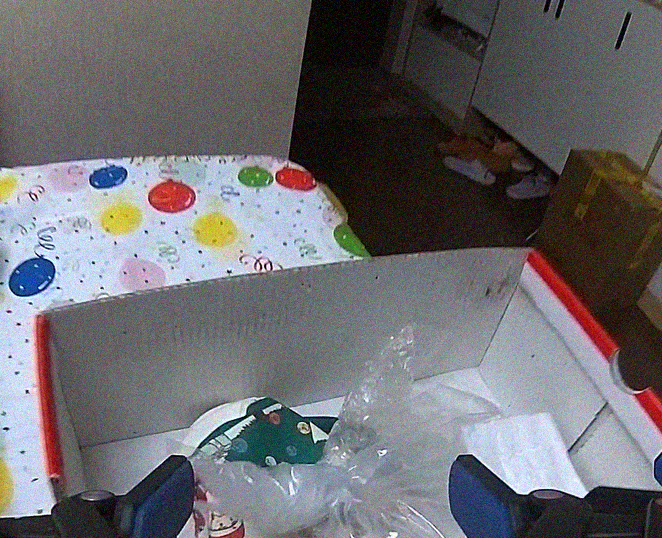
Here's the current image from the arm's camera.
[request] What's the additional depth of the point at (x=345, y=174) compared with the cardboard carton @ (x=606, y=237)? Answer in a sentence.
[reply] It's 0.51 metres farther away.
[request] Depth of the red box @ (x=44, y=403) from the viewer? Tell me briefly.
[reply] About 0.19 metres.
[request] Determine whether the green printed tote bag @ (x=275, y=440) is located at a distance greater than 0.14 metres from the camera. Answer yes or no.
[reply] yes
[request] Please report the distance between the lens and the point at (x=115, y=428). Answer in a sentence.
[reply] The camera is 0.28 metres from the point at (x=115, y=428).
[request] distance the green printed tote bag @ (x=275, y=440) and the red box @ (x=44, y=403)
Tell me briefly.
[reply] Estimated: 0.12 metres.
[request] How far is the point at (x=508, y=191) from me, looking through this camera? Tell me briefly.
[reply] About 2.16 metres.
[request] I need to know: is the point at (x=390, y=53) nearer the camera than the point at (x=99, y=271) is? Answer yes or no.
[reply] no
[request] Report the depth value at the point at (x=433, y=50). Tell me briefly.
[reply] Looks like 2.63 metres.
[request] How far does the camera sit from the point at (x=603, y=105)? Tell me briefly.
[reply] Around 1.75 metres.
